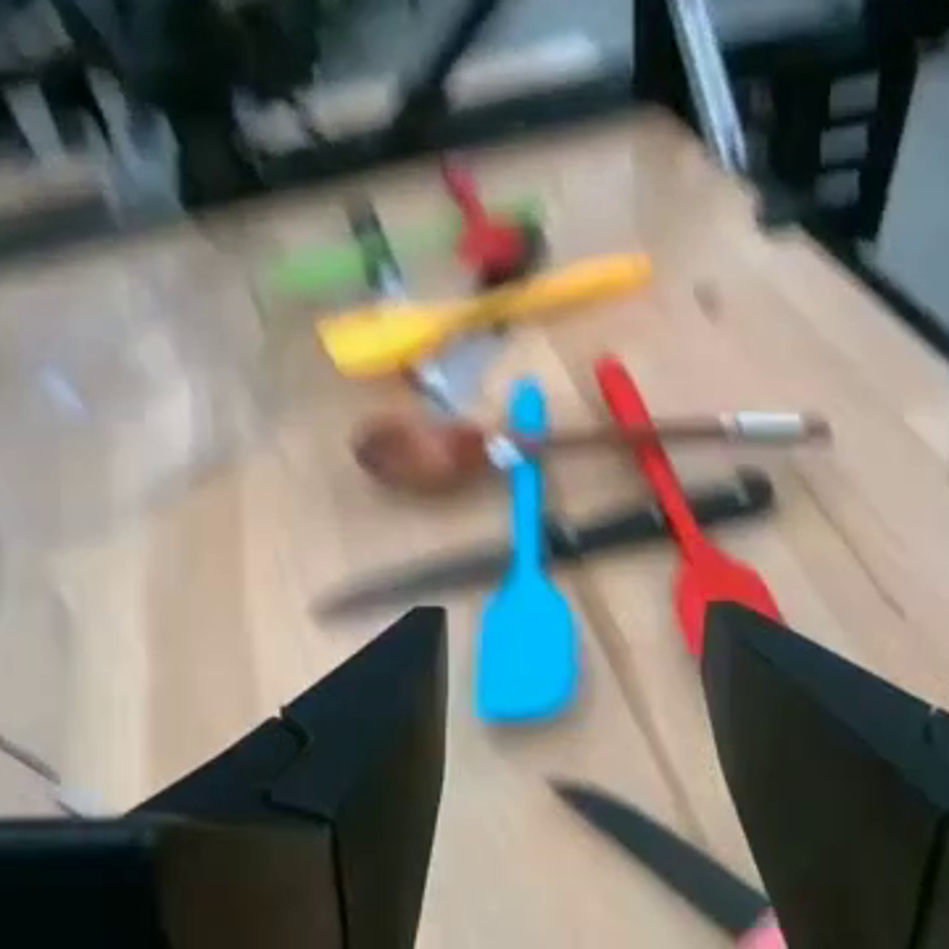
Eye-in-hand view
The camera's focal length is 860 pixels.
Prompt: If the end effector travels 10 centimeters straight along where it's pointed, does it stop short of the blue spatula at pixel (523, 594)?
Response: Yes.

